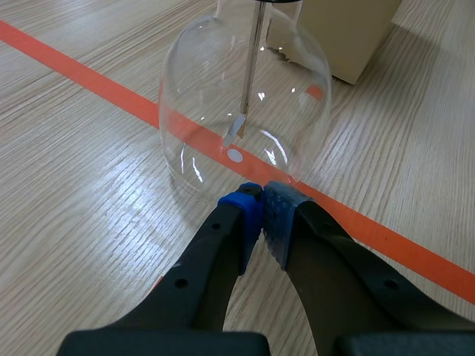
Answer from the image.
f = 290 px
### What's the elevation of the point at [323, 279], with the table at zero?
77 mm.

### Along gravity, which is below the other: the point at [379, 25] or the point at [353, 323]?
The point at [379, 25].

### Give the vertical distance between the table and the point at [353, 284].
91 mm.

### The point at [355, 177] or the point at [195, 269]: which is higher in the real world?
The point at [195, 269].

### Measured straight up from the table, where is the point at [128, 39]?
0 mm.

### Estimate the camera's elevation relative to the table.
158 mm.

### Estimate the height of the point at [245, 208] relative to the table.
67 mm.

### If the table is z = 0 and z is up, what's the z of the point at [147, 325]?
95 mm.

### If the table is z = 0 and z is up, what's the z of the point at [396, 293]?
98 mm.

